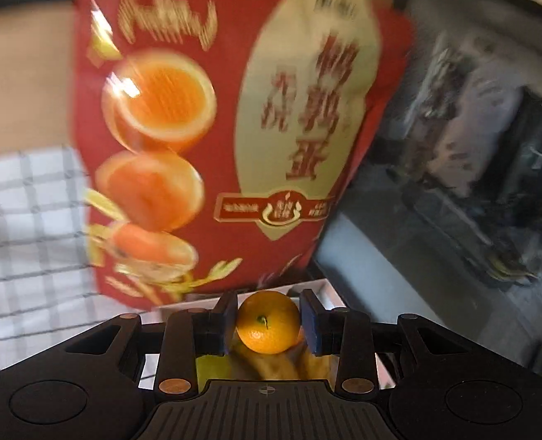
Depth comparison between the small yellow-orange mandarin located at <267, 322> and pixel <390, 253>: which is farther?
pixel <390, 253>

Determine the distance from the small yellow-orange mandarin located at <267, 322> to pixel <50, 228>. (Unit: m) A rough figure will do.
0.29

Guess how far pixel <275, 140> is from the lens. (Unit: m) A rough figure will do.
0.23

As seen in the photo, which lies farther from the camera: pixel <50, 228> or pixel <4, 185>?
pixel <50, 228>

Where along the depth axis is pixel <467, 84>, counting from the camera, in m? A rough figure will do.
0.21

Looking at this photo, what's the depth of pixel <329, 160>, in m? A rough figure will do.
0.26

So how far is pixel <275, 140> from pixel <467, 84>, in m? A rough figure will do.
0.18

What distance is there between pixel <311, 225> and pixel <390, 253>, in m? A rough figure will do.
0.10

